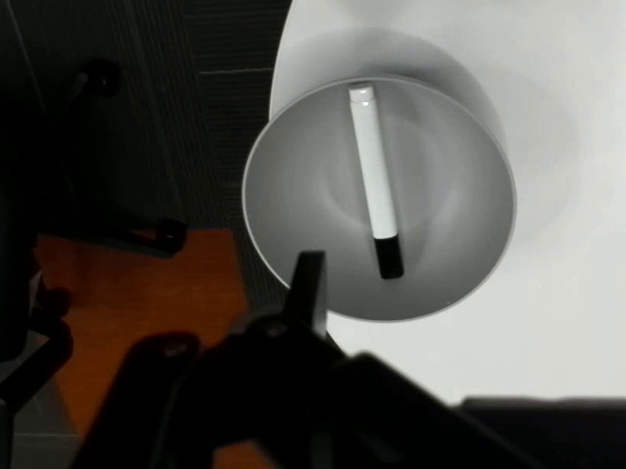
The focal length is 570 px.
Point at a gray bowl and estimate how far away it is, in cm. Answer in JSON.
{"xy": [447, 165], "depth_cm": 41.0}
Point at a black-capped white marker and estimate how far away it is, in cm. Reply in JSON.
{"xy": [378, 225], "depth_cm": 40.5}
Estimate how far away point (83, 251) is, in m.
1.372
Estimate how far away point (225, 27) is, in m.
1.094
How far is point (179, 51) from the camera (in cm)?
112.6
